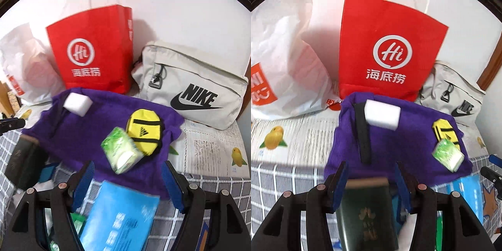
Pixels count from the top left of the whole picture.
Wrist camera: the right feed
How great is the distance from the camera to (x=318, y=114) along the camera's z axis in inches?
10.55

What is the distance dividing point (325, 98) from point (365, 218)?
0.27 m

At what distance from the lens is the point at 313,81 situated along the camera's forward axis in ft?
0.68

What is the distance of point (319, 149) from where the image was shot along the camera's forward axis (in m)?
0.22

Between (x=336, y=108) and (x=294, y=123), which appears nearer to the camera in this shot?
(x=294, y=123)

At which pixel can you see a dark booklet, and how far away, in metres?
[367, 212], 0.121 metres

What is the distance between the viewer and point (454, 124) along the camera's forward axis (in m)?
0.32

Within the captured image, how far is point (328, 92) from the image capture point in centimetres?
27.7

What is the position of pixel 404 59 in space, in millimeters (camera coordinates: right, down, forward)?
(63, -149, 235)

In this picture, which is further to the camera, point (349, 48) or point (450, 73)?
point (450, 73)

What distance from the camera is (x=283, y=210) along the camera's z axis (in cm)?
4.0

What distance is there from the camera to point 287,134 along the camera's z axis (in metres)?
0.21

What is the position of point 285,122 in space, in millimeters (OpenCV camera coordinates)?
(-222, -12, 231)

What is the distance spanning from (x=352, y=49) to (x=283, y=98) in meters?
0.17

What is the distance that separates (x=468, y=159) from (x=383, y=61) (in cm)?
33.7

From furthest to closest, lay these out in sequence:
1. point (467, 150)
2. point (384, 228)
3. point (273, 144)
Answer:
1. point (467, 150)
2. point (273, 144)
3. point (384, 228)

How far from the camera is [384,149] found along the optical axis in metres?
0.25

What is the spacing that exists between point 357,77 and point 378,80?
0.05 meters

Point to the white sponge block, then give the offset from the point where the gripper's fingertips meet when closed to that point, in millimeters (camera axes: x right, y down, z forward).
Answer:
[382,114], offset (19, -67, 129)
